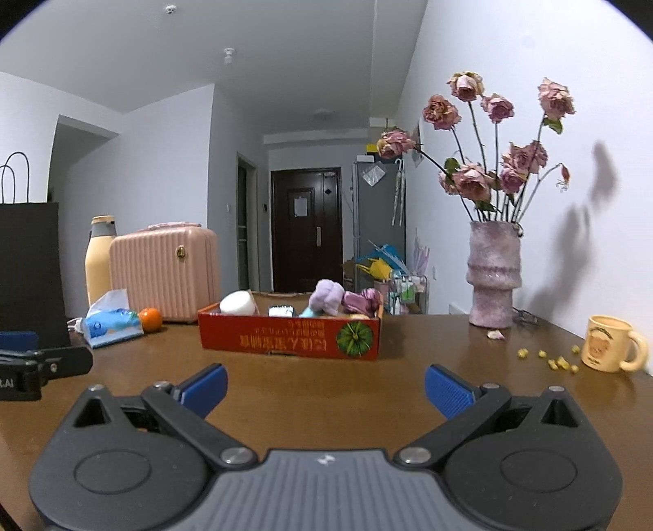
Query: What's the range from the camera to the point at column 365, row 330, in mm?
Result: 472
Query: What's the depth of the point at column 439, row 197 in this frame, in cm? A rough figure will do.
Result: 177
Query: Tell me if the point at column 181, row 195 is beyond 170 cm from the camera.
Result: yes
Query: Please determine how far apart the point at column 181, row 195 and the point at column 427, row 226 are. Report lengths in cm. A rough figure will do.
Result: 241
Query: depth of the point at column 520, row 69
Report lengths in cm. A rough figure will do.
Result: 59
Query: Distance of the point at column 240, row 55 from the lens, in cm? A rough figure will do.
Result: 208
